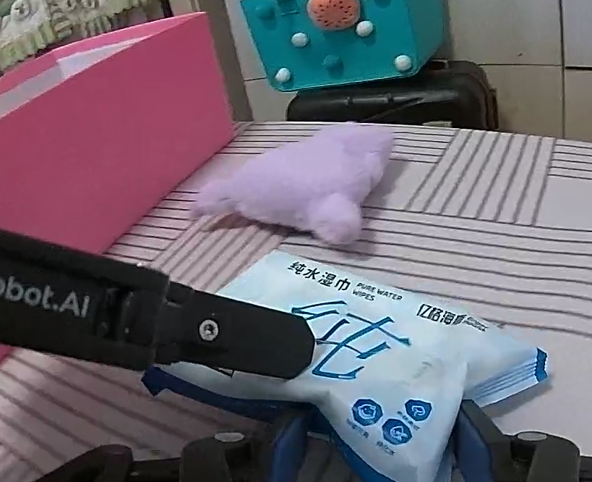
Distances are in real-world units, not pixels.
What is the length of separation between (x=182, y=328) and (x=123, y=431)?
0.373 feet

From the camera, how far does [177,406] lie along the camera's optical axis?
8.14 inches

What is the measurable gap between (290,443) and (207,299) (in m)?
0.037

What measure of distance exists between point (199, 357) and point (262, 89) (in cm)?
115.6

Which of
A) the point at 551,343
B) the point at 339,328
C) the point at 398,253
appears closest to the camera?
the point at 339,328

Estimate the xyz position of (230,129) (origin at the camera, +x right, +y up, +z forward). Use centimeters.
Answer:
(-5.6, 9.2, 43.9)

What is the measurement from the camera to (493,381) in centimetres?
14.8

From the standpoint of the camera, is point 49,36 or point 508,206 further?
point 49,36

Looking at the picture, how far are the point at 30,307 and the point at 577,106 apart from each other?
3.527 ft

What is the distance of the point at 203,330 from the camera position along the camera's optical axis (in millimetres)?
118

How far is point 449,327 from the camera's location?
158 mm

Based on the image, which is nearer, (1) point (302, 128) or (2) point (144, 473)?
(2) point (144, 473)

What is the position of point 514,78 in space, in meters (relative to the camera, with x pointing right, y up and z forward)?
(0.416, 0.328, 0.963)

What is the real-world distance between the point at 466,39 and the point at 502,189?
0.787 m

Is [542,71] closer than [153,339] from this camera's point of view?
No

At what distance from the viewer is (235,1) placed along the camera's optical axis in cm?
111.3

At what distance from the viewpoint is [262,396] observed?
0.482 ft

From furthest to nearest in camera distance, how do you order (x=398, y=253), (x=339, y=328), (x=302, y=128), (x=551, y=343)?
(x=302, y=128), (x=398, y=253), (x=551, y=343), (x=339, y=328)

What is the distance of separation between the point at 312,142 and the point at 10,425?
0.221m

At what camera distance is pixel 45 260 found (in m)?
0.084

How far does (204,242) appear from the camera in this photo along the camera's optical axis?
311mm

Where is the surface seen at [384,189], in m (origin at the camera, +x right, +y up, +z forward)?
(0.052, 0.031, 0.318)

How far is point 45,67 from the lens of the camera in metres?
0.479
